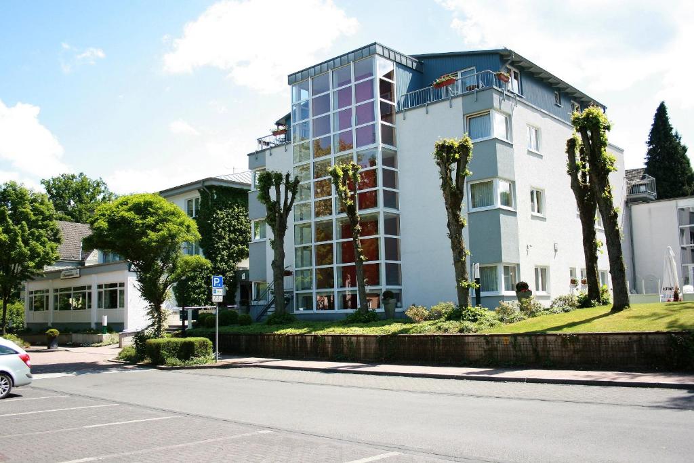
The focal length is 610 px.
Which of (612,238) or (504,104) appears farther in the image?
(504,104)

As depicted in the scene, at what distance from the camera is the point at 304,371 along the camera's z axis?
1878 cm

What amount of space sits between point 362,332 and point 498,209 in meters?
8.34

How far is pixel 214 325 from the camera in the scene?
1163 inches

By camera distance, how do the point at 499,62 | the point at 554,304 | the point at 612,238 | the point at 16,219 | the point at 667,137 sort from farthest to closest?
the point at 667,137 → the point at 16,219 → the point at 499,62 → the point at 554,304 → the point at 612,238

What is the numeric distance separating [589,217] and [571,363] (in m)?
8.08

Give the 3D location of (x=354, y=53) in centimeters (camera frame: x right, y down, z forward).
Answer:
(34, -862, 2958)

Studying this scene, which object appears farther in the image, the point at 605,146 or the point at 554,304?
the point at 554,304

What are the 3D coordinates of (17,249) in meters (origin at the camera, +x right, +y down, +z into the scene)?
(-18.94, 1.05, 35.22)

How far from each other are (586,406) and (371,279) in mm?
18106

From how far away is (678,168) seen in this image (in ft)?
151

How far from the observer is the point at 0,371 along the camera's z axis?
14.3 m

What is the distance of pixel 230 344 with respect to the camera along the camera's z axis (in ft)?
82.3

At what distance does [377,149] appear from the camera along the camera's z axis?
93.7ft

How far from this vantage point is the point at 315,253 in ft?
101

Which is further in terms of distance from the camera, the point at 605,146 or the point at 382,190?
the point at 382,190

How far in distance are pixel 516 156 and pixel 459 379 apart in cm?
1436

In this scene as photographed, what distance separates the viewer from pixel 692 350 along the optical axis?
42.9 feet

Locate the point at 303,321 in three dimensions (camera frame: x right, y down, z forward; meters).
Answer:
(-1.97, 4.06, 27.59)

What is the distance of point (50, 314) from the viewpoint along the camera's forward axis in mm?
43062

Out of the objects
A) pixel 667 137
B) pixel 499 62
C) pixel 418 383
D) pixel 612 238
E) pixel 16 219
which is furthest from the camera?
pixel 667 137

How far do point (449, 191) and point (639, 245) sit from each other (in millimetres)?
19570

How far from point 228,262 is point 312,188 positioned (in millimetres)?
10907
